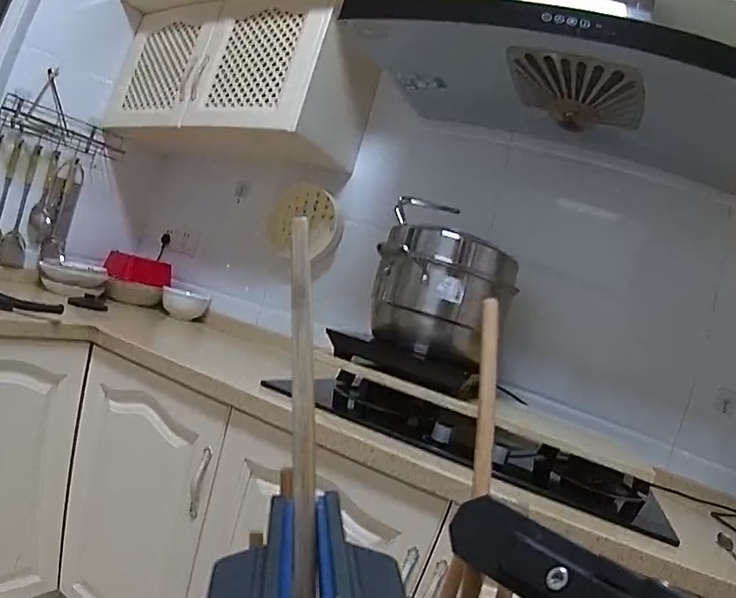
distance from camera to point (346, 286)	1.473 m
distant one of point (521, 107), point (195, 154)	point (195, 154)
farther from viewpoint point (631, 316) vs point (387, 363)	point (631, 316)
